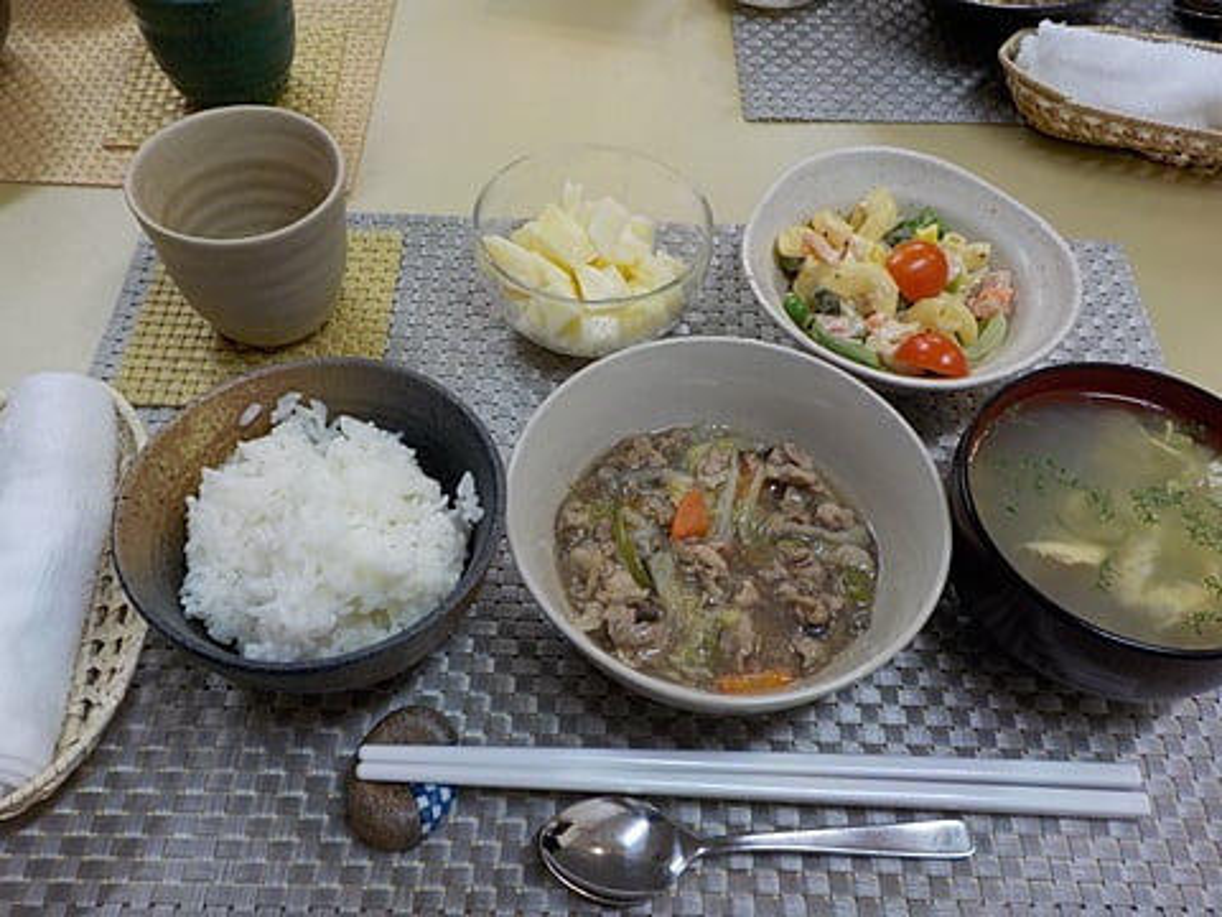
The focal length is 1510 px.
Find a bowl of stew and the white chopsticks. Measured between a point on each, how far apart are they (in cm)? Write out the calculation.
Bowl of stew: pixel (726, 526), depth ≈ 50.2 cm
White chopsticks: pixel (785, 775), depth ≈ 44.1 cm
Offset in the image plane ≈ 7.1 cm
Depth offset = 50.2 − 44.1 = 6.1 cm
Distance = √(offset in the image plane² + depth offset²) = √(7.1² + 6.1²) = 9.4 cm
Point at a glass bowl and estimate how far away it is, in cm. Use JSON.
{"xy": [591, 248], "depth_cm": 56.4}
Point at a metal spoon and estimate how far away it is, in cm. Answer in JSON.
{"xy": [668, 849], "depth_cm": 43.2}
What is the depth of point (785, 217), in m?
0.590
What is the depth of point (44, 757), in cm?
43.6
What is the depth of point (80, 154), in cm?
66.2
